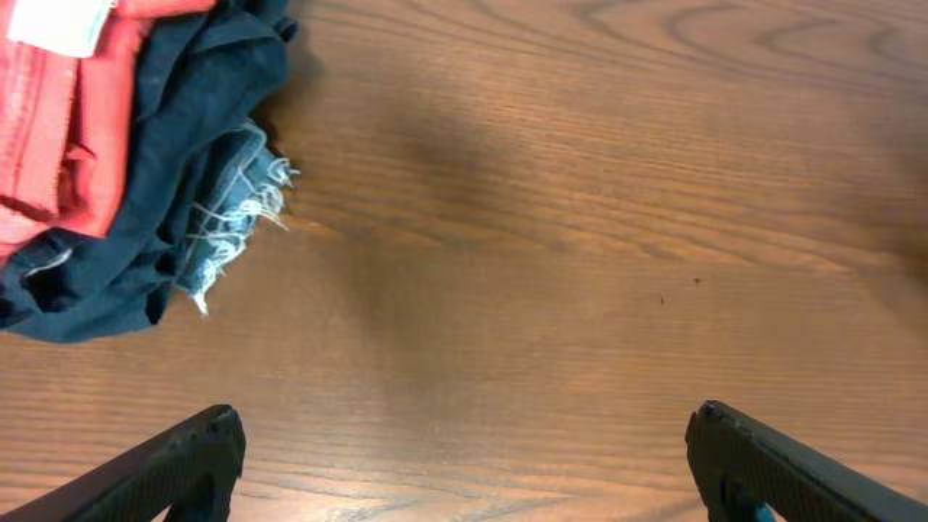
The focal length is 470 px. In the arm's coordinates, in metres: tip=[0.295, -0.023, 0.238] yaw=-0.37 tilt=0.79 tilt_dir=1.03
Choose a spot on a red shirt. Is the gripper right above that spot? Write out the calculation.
Red shirt: pixel (60, 118)
Going straight down, the gripper lands at: (407, 418)
Gap right in the picture ≈ -0.169 m
Gap up in the picture ≈ 0.129 m
Picture right, in the arm's axes = (cos(yaw), sin(yaw)) = (cos(-0.37), sin(-0.37)) = (0.932, -0.362)
Picture up, in the arm's axes = (-sin(yaw), cos(yaw)) = (0.362, 0.932)
Move = gap right · picture right + gap up · picture up = -0.169 · (0.932, -0.362) + 0.129 · (0.362, 0.932) = (-0.111, 0.181) m
New position = tip + move = (0.295, -0.023) + (-0.111, 0.181) = (0.184, 0.158) m
Distance to move = √((-0.111)² + 0.181²) = 0.212 m
Lined up (within 0.02 m)? 0.212 ≥ 0.02, so no
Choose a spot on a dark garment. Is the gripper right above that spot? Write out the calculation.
Dark garment: pixel (173, 173)
Going straight down, the gripper lands at: (407, 418)
Gap right in the picture ≈ -0.137 m
Gap up in the picture ≈ 0.127 m
Picture right, in the arm's axes = (cos(yaw), sin(yaw)) = (cos(-0.37), sin(-0.37)) = (0.932, -0.362)
Picture up, in the arm's axes = (-sin(yaw), cos(yaw)) = (0.362, 0.932)
Move = gap right · picture right + gap up · picture up = -0.137 · (0.932, -0.362) + 0.127 · (0.362, 0.932) = (-0.082, 0.168) m
New position = tip + move = (0.295, -0.023) + (-0.082, 0.168) = (0.213, 0.145) m
Distance to move = √((-0.082)² + 0.168²) = 0.187 m
Lined up (within 0.02 m)? 0.187 ≥ 0.02, so no
